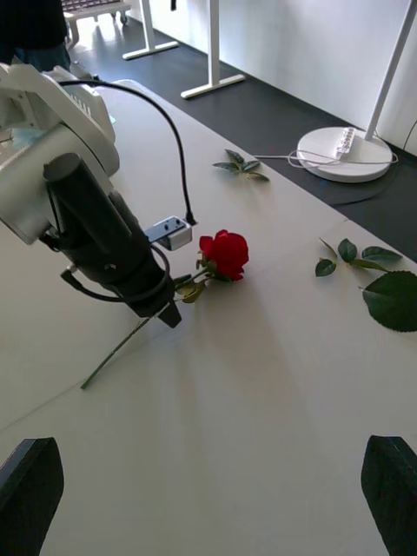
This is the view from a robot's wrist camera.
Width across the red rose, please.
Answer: 77 mm or so.
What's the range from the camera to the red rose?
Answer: I'd say 504 mm.
